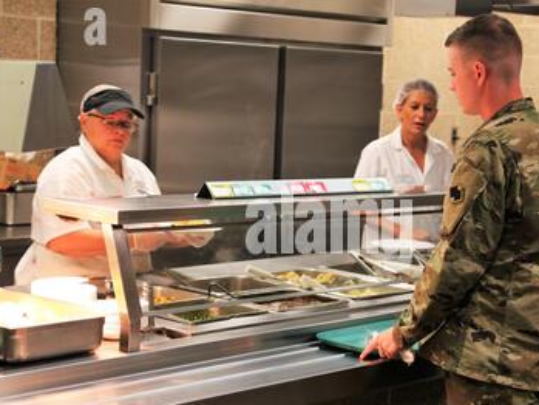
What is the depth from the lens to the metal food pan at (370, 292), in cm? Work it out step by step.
Edge pixels: (326, 293), (413, 287)
Physical size across the view: about 28.7 cm
Size in pixels = sqrt((413 - 326)^2 + (293 - 287)^2) = 87 px
Focal length: about 1050 px
Depth = focal length * physical size / size in pixels = 1050 * 28.7 / 87 = 346.4 cm
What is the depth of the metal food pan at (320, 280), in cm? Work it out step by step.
Edge pixels: (273, 279), (377, 279)
Physical size across the view: about 33.6 cm
Size in pixels = 377 - 273 = 104 px
Depth = focal length * physical size / size in pixels = 1050 * 33.6 / 104 = 339.2 cm
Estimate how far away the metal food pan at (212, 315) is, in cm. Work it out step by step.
Edge pixels: (158, 317), (266, 311)
Physical size across the view: about 30.8 cm
Size in pixels = sqrt((266 - 158)^2 + (317 - 311)^2) = 108 px
Depth = focal length * physical size / size in pixels = 1050 * 30.8 / 108 = 299.4 cm
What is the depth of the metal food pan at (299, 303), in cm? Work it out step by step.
Edge pixels: (258, 306), (341, 300)
Physical size across the view: about 25.6 cm
Size in pixels = sqrt((341 - 258)^2 + (306 - 300)^2) = 83 px
Depth = focal length * physical size / size in pixels = 1050 * 25.6 / 83 = 323.9 cm
